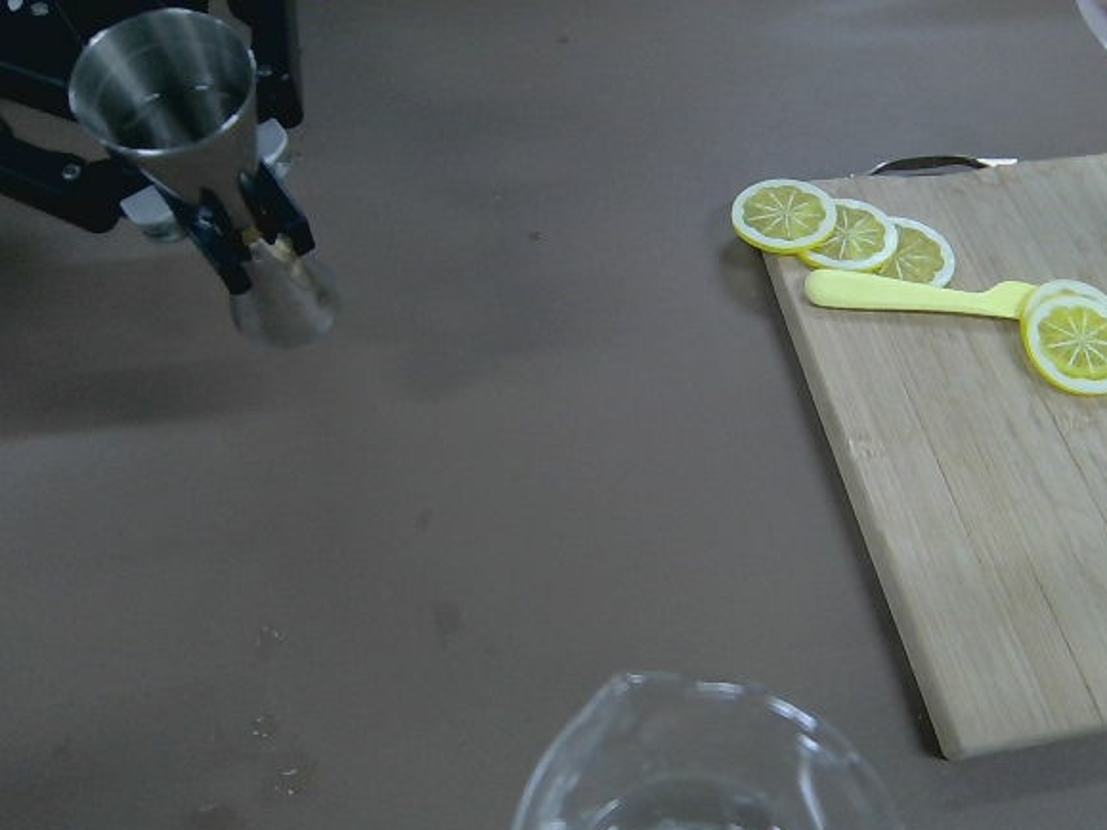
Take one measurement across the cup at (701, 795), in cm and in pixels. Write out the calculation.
Real size: about 14.7 cm
Edge pixels: (522, 795), (888, 795)
Size in the image = 888 - 522 = 366 px
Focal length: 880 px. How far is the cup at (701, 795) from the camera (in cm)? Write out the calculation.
Depth = focal length * real size / size in the image = 880 * 14.7 / 366 = 35.3 cm
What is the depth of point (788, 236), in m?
0.486
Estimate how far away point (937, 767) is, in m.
0.364
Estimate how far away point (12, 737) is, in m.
0.351
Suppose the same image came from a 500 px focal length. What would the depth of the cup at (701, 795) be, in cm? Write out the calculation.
Depth = focal length * real size / size in the image = 500 * 14.7 / 366 = 20.1 cm
